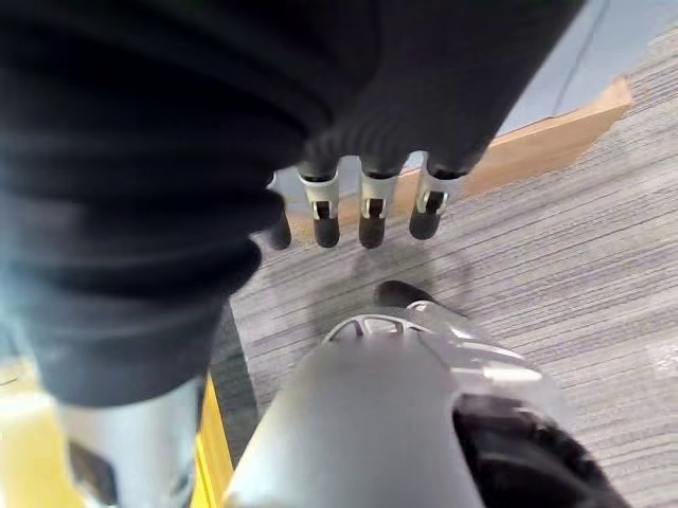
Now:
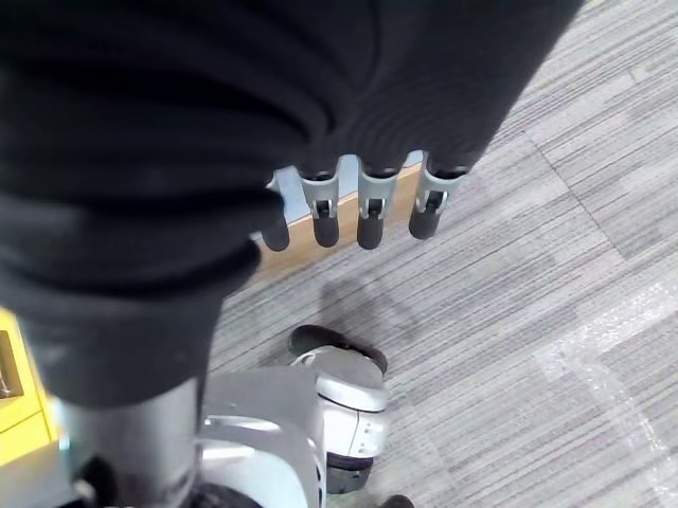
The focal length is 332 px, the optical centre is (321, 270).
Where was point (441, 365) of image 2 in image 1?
[534, 342]
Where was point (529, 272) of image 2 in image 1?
[661, 257]
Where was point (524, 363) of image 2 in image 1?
[633, 355]
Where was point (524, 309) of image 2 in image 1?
[647, 298]
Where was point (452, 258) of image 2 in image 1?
[570, 231]
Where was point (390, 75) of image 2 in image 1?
on the gripper
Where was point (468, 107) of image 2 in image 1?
on the gripper
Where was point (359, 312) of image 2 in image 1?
[452, 276]
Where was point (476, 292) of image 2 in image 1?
[591, 272]
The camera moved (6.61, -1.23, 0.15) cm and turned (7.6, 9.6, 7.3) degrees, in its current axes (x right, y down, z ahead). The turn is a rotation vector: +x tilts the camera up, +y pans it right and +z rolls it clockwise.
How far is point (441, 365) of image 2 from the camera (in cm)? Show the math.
Same point in image 1: (534, 342)
Lens distortion: small
Without the rotation = (534, 342) rotated by (-7.6, -9.6, -7.3) degrees = (477, 358)
Shift in x = 477 − 441 = 36 px
Pixels from centre = 477 − 321 = 156 px
Depth = (focal length × move right − pixels from centre × move ahead) ÷ shift = (332 × 6.61 − 156 × 0.15) ÷ 36 = (2194.52 − 23.4) ÷ 36 = 2171.12 ÷ 36 = 60.3 cm
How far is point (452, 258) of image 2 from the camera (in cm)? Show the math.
Same point in image 1: (570, 231)
Lens distortion: small
Without the rotation = (570, 231) rotated by (-7.6, -9.6, -7.3) degrees = (487, 252)
Shift in x = 487 − 452 = 35 px
Pixels from centre = 487 − 321 = 166 px
Depth = (focal length × move right − pixels from centre × move ahead) ÷ shift = (332 × 6.61 − 166 × 0.15) ÷ 35 = (2194.52 − 24.9) ÷ 35 = 2169.62 ÷ 35 = 62.0 cm
